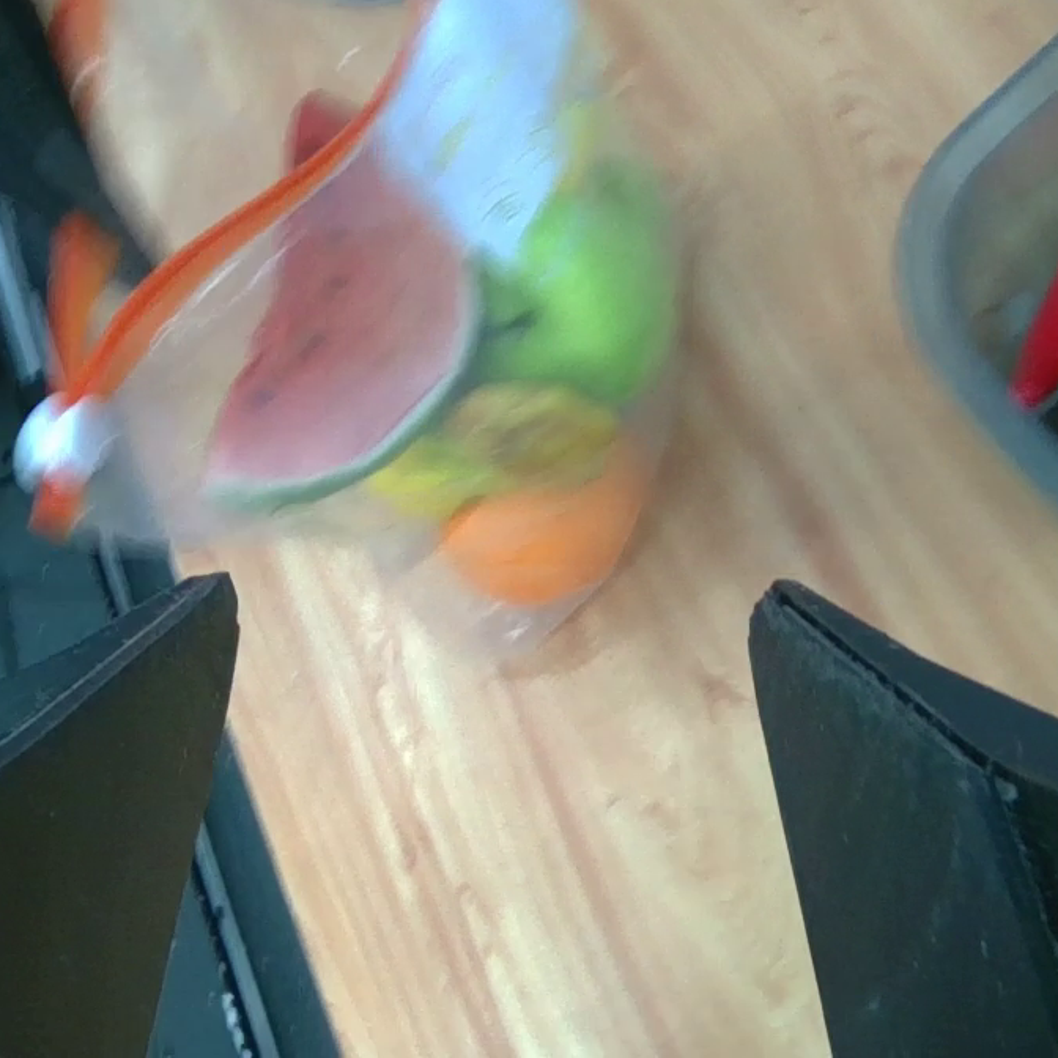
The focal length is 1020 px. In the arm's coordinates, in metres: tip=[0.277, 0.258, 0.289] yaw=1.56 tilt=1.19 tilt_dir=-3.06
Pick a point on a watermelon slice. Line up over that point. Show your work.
Watermelon slice: pixel (366, 336)
Spot straight below the gripper: (667, 726)
Gap right in the picture ≈ -0.054 m
Gap up in the picture ≈ 0.089 m
Picture right, in the arm's axes = (cos(yaw), sin(yaw)) = (cos(1.56), sin(1.56)) = (0.011, 1.000)
Picture up, in the arm's axes = (-sin(yaw), cos(yaw)) = (-1.000, 0.011)
Move = gap right * picture right + gap up * picture up = -0.054 * (0.011, 1.000) + 0.089 * (-1.000, 0.011) = (-0.090, -0.053) m
Goal = tip + move = (0.277, 0.258) + (-0.090, -0.053) = (0.187, 0.205) m
Distance to move = sqrt((-0.090)^2 + (-0.053)^2) = 0.104 m
Lined up to begin with (within 0.02 m)? 0.104 >= 0.02, so no
